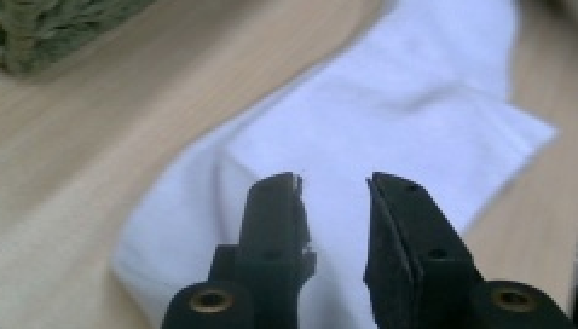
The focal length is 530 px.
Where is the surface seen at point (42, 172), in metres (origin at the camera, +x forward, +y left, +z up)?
(0.138, 0.065, -0.002)

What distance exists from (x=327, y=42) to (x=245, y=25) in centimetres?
3.8

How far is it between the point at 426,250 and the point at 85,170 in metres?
0.102

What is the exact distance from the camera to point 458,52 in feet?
0.811

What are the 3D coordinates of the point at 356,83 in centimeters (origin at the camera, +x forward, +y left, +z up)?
(20.4, -2.6, 3.1)

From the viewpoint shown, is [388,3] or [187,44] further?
[388,3]

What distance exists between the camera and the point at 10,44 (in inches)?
5.31

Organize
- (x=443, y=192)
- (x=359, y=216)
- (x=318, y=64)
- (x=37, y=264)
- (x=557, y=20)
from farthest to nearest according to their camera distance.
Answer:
(x=557, y=20), (x=318, y=64), (x=443, y=192), (x=359, y=216), (x=37, y=264)

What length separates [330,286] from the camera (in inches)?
5.66

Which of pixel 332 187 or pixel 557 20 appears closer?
pixel 332 187

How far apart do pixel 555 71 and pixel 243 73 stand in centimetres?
20.9

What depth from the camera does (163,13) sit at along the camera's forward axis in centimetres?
18.5

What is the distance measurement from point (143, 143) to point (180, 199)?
0.021m

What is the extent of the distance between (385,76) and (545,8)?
19.0 centimetres

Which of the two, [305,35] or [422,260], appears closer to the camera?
[422,260]

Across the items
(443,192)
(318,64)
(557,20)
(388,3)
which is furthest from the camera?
(557,20)

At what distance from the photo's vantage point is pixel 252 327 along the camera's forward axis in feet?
0.212

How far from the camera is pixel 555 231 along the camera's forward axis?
23.3 cm

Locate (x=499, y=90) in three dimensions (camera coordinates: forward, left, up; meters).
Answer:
(0.252, -0.100, 0.035)

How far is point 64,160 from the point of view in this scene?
0.142m

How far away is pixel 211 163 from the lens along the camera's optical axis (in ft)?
0.527

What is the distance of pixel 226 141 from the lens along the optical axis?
16.7 cm

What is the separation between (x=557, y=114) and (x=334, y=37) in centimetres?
14.1
